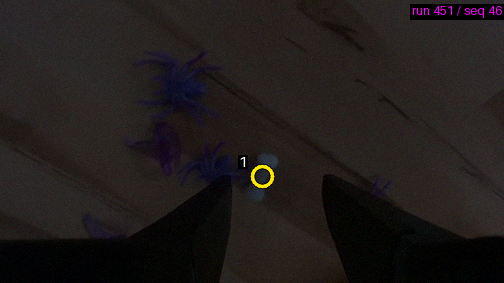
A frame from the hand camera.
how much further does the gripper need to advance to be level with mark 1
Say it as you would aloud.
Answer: One centimetre
